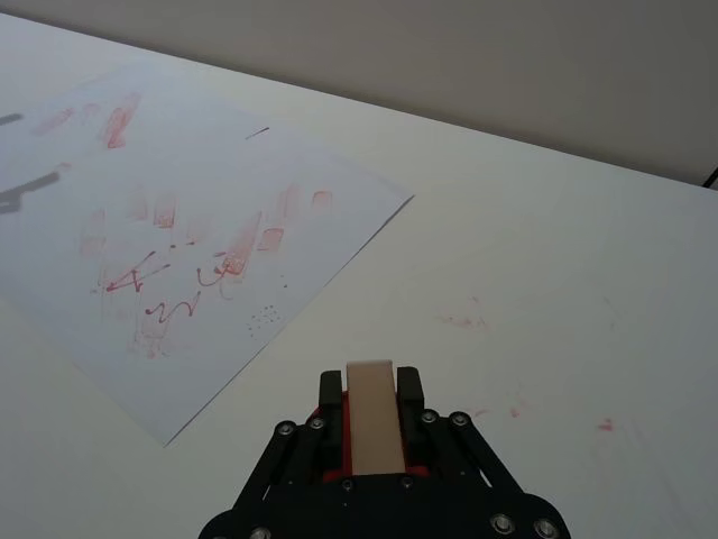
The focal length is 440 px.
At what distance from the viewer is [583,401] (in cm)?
22.3

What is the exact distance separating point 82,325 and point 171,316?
47 millimetres

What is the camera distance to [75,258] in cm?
26.7

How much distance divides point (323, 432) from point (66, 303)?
0.191 metres

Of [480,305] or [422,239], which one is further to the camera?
[422,239]

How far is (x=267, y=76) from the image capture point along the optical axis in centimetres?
40.4

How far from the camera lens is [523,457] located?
204mm

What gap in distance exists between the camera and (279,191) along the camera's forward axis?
0.308m

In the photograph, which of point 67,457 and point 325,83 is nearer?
point 67,457

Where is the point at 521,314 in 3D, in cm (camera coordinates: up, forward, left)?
(-2.6, 25.5, -9.3)

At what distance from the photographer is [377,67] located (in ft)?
1.193

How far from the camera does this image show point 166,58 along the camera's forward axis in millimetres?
409

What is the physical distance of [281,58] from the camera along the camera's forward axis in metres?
0.386

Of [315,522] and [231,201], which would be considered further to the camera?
[231,201]

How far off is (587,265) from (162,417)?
0.260 metres

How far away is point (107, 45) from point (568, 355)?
47.6cm

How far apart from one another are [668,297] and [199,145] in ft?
1.104

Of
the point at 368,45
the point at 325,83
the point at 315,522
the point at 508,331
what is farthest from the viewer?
the point at 325,83

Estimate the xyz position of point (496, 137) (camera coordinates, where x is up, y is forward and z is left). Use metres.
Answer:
(0.107, 0.355, -0.109)

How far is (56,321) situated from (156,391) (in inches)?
3.07

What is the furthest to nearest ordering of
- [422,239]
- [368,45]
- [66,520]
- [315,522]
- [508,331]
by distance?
[368,45], [422,239], [508,331], [66,520], [315,522]

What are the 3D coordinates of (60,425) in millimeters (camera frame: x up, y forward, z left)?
(-73, 205, 141)

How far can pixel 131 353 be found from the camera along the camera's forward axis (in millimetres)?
229
